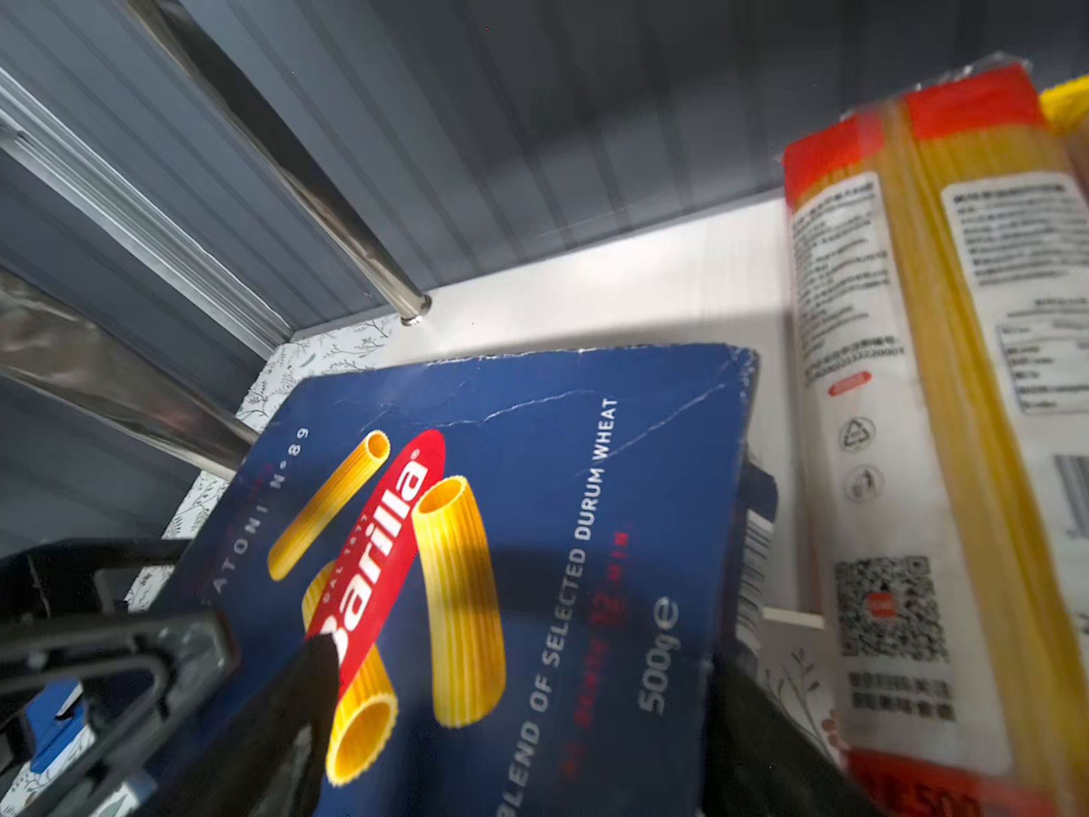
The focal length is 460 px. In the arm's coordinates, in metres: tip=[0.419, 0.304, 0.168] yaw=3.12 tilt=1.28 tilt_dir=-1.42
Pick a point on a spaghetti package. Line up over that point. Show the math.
Spaghetti package: pixel (995, 438)
Spot straight below the gripper: (503, 661)
Error right in the picture ~ 0.117 m
Error up in the picture ~ 0.045 m
Picture right, in the arm's axes = (cos(yaw), sin(yaw)) = (cos(3.12), sin(3.12)) = (-1.000, 0.022)
Picture up, in the arm's axes = (-sin(yaw), cos(yaw)) = (-0.022, -1.000)
Move = error right * picture right + error up * picture up = 0.117 * (-1.000, 0.022) + 0.045 * (-0.022, -1.000) = (-0.118, -0.042) m
New position = tip + move = (0.419, 0.304) + (-0.118, -0.042) = (0.301, 0.262) m
Length of the move = sqrt((-0.118)**2 + (-0.042)**2) = 0.125 m
Already lined up (within 0.02 m)? 0.125 >= 0.02, so no
